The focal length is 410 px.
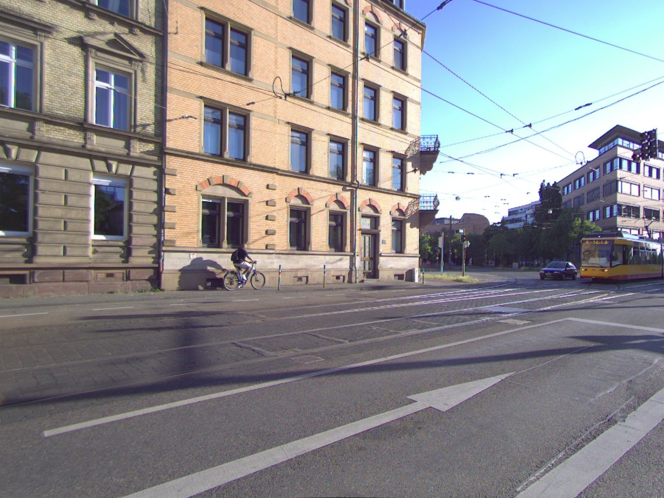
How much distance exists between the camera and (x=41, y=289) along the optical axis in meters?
12.8

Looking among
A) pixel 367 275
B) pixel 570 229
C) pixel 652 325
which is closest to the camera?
pixel 652 325

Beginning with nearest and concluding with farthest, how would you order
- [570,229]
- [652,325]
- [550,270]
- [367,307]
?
[652,325] < [367,307] < [550,270] < [570,229]

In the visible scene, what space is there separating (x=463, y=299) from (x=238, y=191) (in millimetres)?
9885

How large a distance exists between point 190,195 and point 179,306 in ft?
19.4

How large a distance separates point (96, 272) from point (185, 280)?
9.45 feet

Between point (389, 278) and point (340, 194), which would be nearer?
point (340, 194)

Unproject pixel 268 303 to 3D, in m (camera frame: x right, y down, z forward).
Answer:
(-1.87, 1.53, 12.06)

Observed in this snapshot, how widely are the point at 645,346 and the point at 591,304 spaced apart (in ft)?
20.0

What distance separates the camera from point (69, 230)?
43.9ft

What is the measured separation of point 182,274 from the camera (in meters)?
15.5

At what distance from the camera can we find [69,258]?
43.9ft

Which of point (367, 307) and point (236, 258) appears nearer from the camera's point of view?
point (367, 307)

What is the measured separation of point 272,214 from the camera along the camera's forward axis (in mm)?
18043

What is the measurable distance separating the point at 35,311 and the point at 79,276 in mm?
3756

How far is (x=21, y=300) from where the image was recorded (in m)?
11.4

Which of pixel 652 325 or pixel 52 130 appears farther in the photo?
pixel 52 130

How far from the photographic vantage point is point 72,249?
13.4 meters

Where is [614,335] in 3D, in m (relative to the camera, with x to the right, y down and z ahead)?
(5.29, 1.57, 7.44)

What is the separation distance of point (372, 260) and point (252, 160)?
28.8 feet

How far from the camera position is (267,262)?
59.0 feet

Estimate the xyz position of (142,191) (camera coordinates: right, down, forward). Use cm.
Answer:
(-670, -196, 1475)

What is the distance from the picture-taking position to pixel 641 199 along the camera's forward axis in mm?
66882
